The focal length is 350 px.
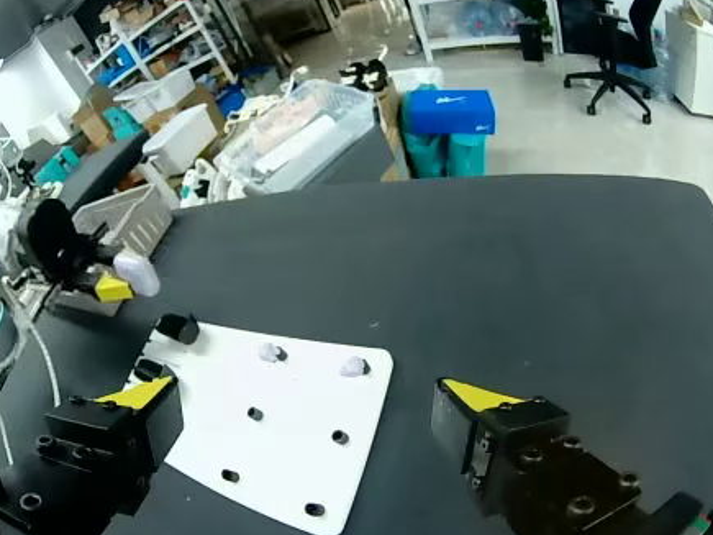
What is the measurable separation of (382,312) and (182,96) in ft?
9.52

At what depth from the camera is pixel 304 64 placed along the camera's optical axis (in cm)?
359.0

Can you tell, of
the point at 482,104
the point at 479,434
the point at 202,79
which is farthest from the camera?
the point at 202,79

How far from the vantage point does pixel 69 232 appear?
0.30 m

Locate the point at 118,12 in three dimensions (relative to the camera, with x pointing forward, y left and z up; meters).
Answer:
(2.361, 2.524, 2.872)

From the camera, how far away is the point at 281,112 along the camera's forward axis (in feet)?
3.18

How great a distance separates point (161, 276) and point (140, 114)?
2752 millimetres

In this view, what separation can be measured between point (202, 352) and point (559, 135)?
191.9 centimetres

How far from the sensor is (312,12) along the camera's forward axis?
4171 mm

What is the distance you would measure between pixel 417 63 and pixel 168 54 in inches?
106.66

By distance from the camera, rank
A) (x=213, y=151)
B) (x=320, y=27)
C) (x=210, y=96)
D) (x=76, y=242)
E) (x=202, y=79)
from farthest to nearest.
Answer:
(x=320, y=27) → (x=202, y=79) → (x=210, y=96) → (x=213, y=151) → (x=76, y=242)

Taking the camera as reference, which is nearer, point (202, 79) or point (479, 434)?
point (479, 434)

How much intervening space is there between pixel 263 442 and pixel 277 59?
4153 millimetres

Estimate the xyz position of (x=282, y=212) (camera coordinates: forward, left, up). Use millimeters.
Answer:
(462, 100, 75)

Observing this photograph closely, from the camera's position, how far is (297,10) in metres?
4.17

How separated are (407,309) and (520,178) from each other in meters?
0.21

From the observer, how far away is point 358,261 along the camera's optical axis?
14.37 inches

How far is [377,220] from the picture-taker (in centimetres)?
39.5

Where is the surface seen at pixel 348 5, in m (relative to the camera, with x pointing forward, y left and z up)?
(4.103, -0.022, 3.896)

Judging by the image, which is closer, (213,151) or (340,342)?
(340,342)

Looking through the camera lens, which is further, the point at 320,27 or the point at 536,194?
the point at 320,27

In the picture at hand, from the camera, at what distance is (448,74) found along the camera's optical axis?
234.0 centimetres

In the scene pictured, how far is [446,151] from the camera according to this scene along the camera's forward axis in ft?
4.35
